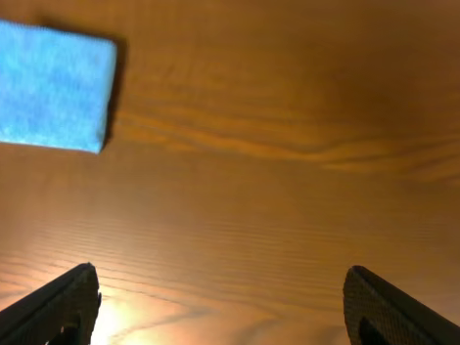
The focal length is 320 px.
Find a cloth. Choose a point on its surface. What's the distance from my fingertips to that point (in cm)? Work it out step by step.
Where the fingertips would meet: pixel (216, 291), depth: about 9.5 cm
Cloth: pixel (36, 69), depth: about 33.9 cm
Forward = object depth - fingertip depth = 33.9 - 9.5 = 24.4 cm
Right of the fingertips: about -19.4 cm
Down from the fingertips: about -14.8 cm
Distance = sqrt(forward^2 + right^2 + down^2) = sqrt(24.4^2 + (-19.4)^2 + (-14.8)^2) = 34.5 cm
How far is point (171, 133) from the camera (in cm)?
37.6
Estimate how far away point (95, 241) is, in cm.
36.2
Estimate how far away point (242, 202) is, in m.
0.372
